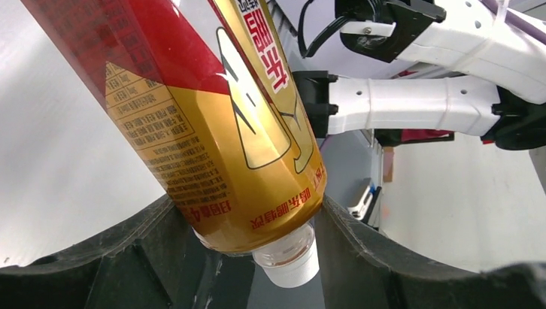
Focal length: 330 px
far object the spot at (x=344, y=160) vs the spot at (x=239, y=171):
the spot at (x=344, y=160)
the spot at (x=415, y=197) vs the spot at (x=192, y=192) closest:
the spot at (x=192, y=192)
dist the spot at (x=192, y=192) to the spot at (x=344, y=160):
70.5 centimetres
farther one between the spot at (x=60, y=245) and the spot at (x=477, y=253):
the spot at (x=477, y=253)
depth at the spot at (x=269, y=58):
11.0 centimetres
